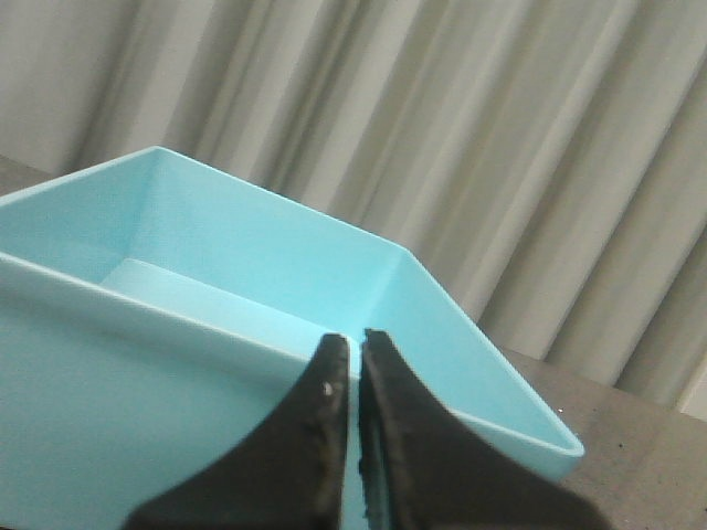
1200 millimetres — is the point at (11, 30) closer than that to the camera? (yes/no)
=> Yes
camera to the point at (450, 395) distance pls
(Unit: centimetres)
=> 32.0 centimetres
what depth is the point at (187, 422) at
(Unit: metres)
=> 0.186 metres
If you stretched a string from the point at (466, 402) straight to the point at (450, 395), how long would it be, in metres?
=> 0.019 metres
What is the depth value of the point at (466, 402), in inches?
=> 11.9 inches
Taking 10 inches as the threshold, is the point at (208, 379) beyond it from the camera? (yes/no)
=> No
